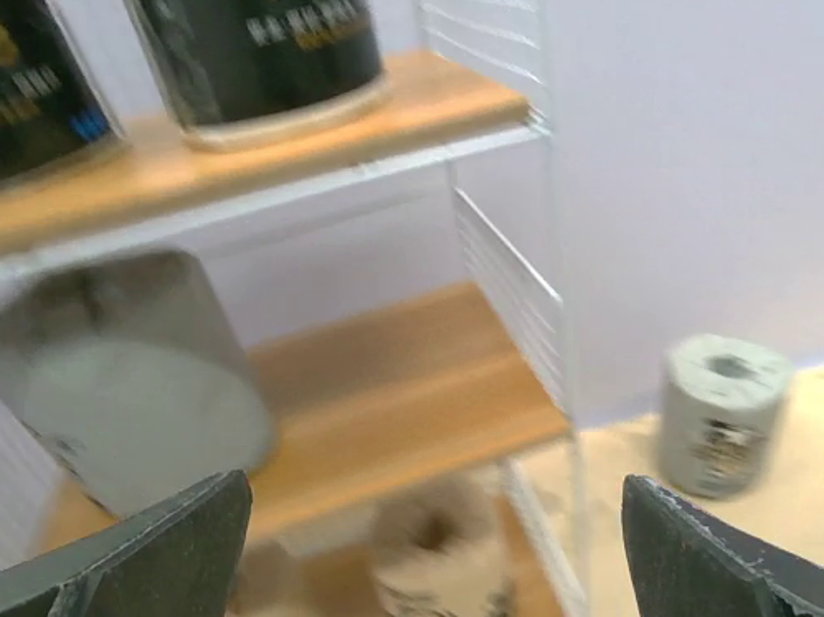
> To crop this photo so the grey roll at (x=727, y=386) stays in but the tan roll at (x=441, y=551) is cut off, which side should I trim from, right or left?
Left
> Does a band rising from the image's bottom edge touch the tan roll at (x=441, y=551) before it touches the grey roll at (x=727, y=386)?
Yes
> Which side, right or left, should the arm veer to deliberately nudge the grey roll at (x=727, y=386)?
Right
